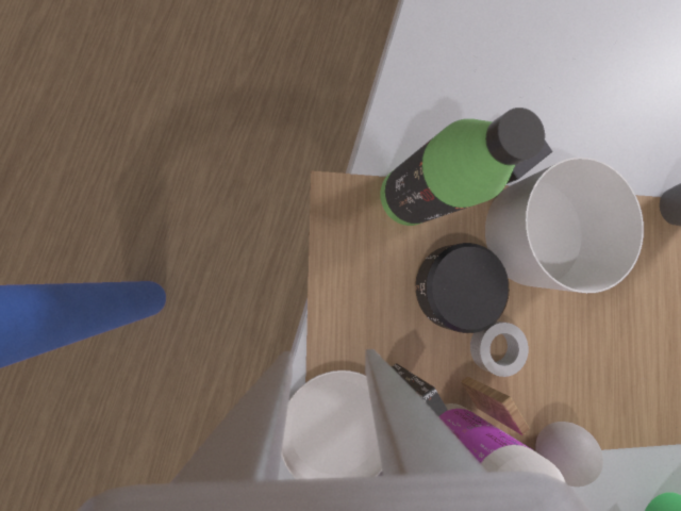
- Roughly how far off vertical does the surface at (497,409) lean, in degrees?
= 0
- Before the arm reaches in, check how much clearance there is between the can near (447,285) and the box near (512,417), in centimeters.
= 4.8
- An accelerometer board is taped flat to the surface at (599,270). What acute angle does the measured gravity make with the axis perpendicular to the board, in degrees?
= 87
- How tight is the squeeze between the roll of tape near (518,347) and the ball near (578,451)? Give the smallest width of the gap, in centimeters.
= 6.2
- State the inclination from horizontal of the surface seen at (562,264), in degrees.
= 0
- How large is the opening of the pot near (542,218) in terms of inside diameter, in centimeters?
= 11.9
